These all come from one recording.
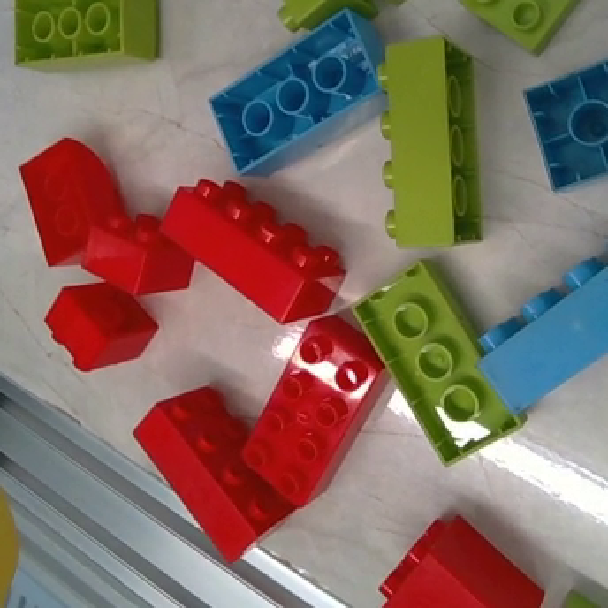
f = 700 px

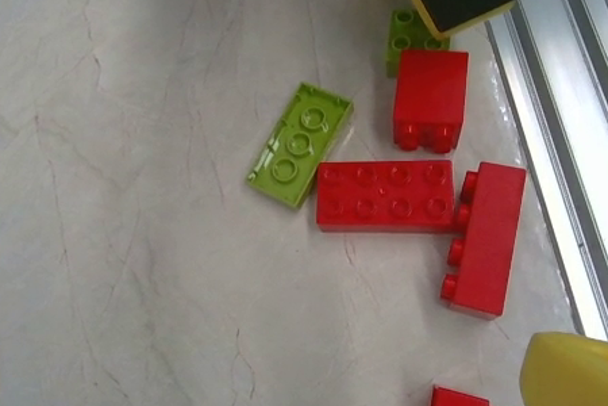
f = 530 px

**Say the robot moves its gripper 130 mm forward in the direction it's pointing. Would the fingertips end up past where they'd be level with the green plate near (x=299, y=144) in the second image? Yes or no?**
No

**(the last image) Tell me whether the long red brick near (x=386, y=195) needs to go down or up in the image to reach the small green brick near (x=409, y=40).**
Up

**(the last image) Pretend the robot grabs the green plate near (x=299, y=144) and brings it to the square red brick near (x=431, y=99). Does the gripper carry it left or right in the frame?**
Right

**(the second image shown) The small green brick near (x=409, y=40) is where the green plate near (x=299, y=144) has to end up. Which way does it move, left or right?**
Right

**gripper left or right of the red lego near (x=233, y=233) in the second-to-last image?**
Right

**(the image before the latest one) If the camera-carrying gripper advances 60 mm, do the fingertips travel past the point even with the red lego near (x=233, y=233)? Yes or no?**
No

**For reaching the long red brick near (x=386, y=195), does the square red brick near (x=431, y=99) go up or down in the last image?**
Down

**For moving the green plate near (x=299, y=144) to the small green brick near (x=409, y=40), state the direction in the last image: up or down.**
Up

